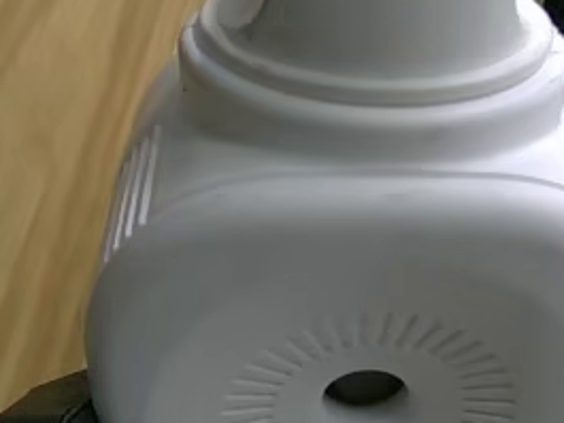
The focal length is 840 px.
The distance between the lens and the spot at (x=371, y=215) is 7 centimetres.
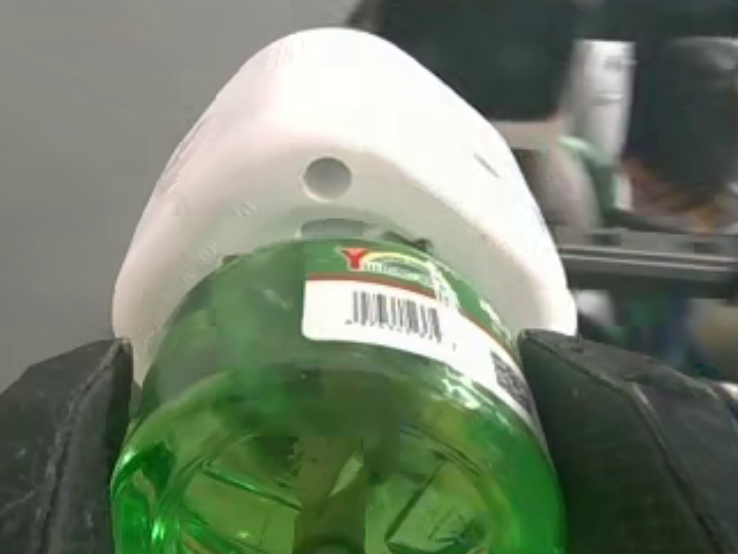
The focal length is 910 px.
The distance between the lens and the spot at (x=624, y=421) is 8 centimetres.
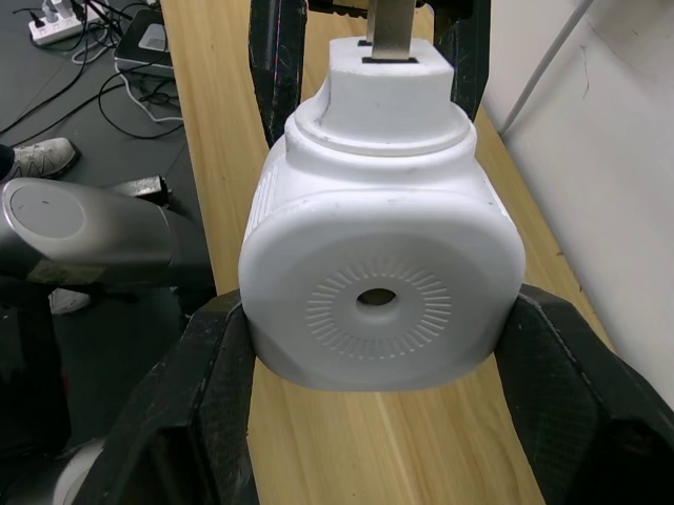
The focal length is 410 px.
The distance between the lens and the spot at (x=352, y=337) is 9 centimetres.
